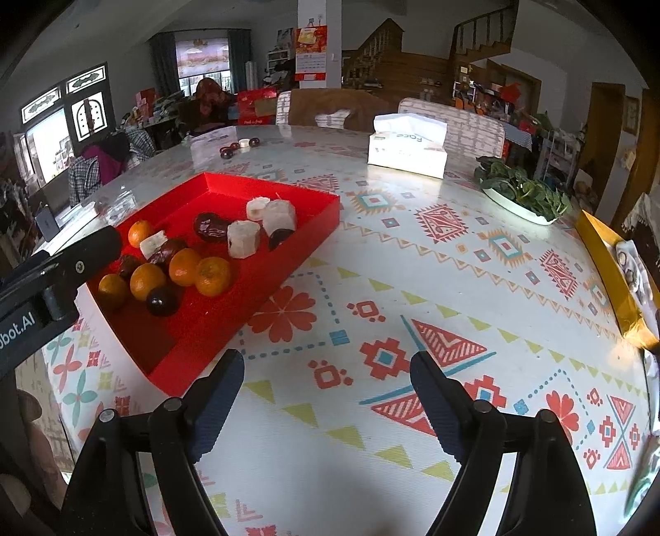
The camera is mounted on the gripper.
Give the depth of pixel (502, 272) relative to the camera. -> 22.2 cm from the camera.
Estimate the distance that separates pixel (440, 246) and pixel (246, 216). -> Roughly 22.3 cm in a straight line.
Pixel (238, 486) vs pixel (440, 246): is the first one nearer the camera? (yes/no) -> Yes
